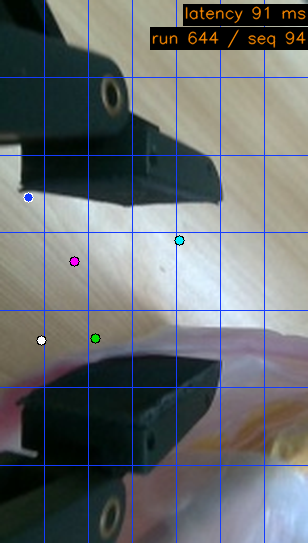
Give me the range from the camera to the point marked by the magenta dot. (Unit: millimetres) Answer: about 322 mm
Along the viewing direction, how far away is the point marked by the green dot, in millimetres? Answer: about 331 mm
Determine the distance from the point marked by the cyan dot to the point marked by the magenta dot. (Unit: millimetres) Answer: about 80 mm
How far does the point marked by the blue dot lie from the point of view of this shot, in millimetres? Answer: about 311 mm
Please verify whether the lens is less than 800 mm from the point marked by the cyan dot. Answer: yep
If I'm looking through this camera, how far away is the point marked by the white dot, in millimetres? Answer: about 320 mm
